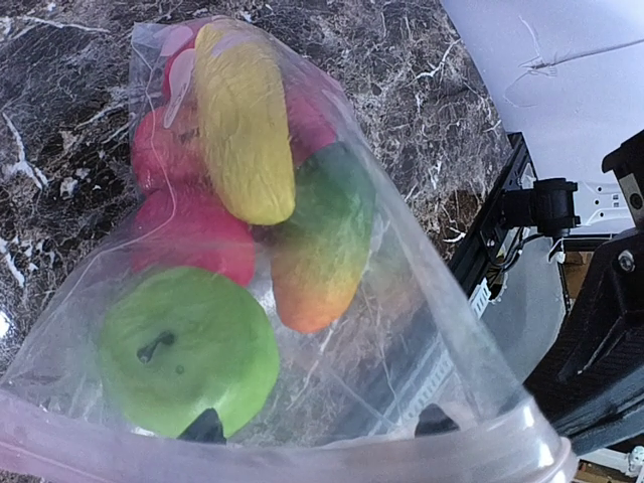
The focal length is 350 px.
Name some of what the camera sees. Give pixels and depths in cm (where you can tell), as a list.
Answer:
- green apple [186,347]
- orange-green fruit [322,252]
- yellow cob [245,122]: 16.8 cm

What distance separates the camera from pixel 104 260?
0.696 ft

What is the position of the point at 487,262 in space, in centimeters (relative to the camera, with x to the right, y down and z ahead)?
(27.5, 3.1, 49.8)

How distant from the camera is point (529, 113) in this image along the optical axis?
0.571 metres

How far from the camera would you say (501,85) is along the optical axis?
0.569 meters

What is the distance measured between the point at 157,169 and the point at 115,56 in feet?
0.421

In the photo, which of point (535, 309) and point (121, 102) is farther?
point (535, 309)

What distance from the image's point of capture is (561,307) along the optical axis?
0.763m

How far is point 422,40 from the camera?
428 millimetres

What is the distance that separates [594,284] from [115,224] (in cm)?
27.3

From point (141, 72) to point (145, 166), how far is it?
106 millimetres

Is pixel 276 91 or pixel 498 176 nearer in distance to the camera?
pixel 276 91

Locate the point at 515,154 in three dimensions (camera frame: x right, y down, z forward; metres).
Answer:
(0.398, -0.174, 0.585)

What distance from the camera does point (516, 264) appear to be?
0.567 m

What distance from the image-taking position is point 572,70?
1.466 ft

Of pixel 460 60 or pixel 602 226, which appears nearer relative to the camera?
pixel 460 60

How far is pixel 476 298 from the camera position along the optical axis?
18.93 inches

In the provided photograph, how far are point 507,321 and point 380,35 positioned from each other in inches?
20.30
